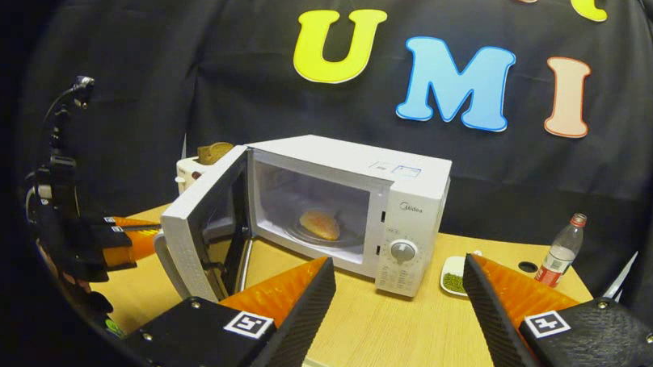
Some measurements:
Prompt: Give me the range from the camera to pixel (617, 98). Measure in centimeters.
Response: around 36.2 cm

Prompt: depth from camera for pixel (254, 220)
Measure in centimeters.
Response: around 59.7 cm

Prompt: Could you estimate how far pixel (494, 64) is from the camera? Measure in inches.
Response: around 21.8 in

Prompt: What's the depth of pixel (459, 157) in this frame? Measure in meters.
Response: around 0.670 m

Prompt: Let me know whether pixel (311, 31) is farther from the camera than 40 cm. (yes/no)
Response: yes

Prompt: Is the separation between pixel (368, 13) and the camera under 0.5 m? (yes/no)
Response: no

